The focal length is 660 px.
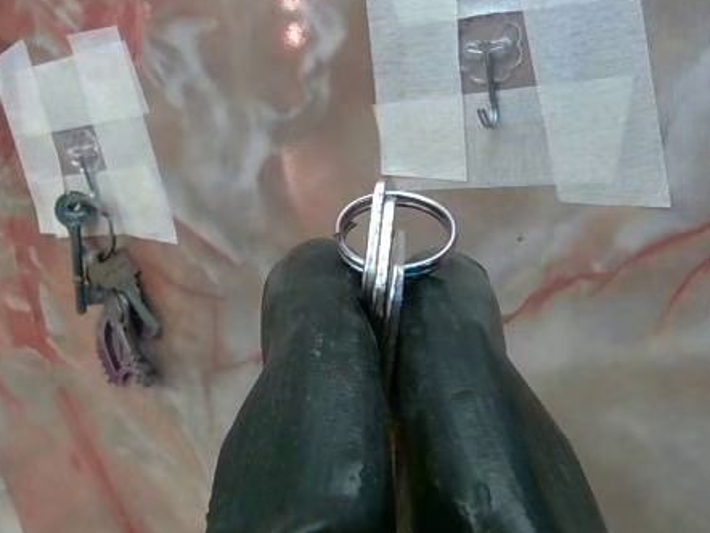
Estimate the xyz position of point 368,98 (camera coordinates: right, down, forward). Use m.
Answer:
(0.005, -0.064, 0.243)

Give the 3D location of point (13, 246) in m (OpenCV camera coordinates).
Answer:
(-0.207, -0.012, 0.377)

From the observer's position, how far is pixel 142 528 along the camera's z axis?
42.1cm

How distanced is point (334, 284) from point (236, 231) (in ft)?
0.724

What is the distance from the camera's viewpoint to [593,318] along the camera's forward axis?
0.234 metres

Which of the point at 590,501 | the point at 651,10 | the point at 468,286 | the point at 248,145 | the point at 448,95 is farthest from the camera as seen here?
the point at 248,145

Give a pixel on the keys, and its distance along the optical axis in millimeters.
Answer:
(383, 268), 82 millimeters

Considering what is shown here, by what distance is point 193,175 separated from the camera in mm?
295

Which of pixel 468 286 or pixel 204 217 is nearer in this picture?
pixel 468 286

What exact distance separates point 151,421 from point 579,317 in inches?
10.03

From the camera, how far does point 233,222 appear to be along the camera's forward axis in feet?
0.966

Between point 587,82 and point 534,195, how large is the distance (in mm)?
41

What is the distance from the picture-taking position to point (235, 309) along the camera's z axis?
31.3 cm

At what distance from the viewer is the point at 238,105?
0.887ft

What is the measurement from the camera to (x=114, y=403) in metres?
0.385

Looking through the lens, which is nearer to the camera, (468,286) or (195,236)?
(468,286)

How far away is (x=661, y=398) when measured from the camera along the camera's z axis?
0.234 m

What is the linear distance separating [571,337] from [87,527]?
0.380 m

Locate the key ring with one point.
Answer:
[428, 214]
